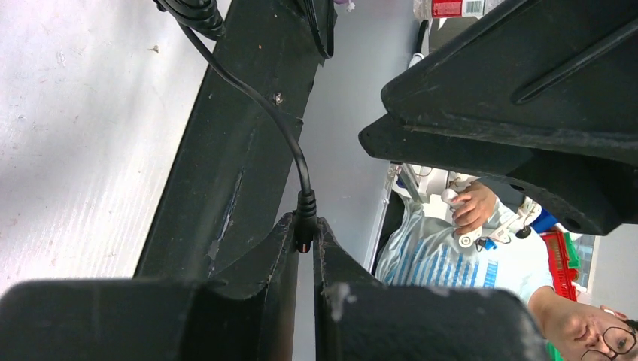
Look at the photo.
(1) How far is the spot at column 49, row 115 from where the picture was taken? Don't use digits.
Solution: fourteen centimetres
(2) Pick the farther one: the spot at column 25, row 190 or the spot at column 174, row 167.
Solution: the spot at column 174, row 167
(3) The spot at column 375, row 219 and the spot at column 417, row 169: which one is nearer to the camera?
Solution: the spot at column 375, row 219
